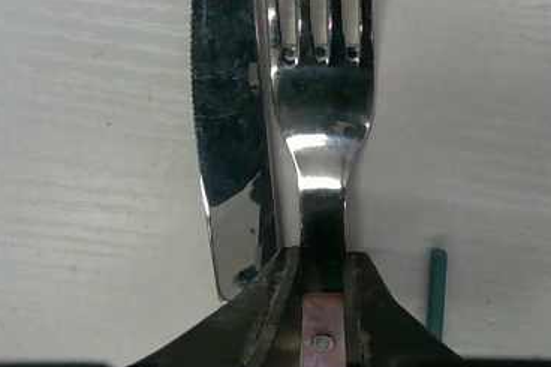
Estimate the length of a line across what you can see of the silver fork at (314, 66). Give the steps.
True size ≈ 2.3 cm
Endpoints: (271, 68), (373, 65)
Apparent size = √((373 − 271)² + (68 − 65)²) = 102 px
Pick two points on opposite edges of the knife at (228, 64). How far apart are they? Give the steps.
True size ≈ 1.6 cm
Endpoints: (191, 68), (258, 62)
Apparent size = √((258 − 191)² + (68 − 62)²) = 67 px
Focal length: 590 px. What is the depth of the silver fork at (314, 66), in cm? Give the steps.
Distance from the camera = focal length × true size ÷ apparent size = 590 × 2.3 ÷ 102 = 13.3 cm
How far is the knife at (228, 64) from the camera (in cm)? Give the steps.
Distance from the camera = focal length × true size ÷ apparent size = 590 × 1.6 ÷ 67 = 14.1 cm
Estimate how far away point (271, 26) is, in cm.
13.1
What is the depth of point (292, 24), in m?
0.132
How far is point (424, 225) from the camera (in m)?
0.149
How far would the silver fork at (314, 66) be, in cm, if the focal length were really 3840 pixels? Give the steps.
Distance from the camera = focal length × true size ÷ apparent size = 3840 × 2.3 ÷ 102 = 86.6 cm
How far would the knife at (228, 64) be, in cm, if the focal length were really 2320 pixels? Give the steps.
Distance from the camera = focal length × true size ÷ apparent size = 2320 × 1.6 ÷ 67 = 55.4 cm
